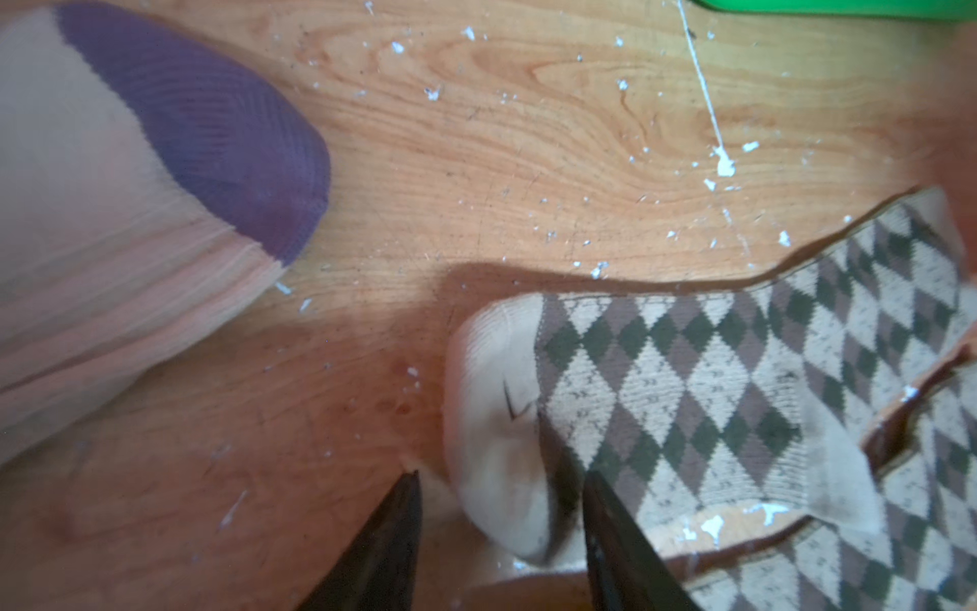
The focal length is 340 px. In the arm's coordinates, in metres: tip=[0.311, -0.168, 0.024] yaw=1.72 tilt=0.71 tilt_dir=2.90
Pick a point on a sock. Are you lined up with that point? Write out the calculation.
Sock: pixel (717, 397)
Going straight down, the gripper lands at: (494, 489)
Error right in the picture: about 0.088 m
Error up in the picture: about 0.020 m
Picture right, in the arm's axes = (cos(yaw), sin(yaw)) = (cos(1.72), sin(1.72)) = (-0.149, 0.989)
Picture up, in the arm's axes = (-sin(yaw), cos(yaw)) = (-0.989, -0.149)
Move = error right * picture right + error up * picture up = 0.088 * (-0.149, 0.989) + 0.020 * (-0.989, -0.149) = (-0.033, 0.084) m
Target = tip + move = (0.311, -0.168) + (-0.033, 0.084) = (0.278, -0.084) m
Distance to move = sqrt((-0.033)^2 + 0.084^2) = 0.090 m
Lined up (within 0.02 m)? 0.090 >= 0.02, so no
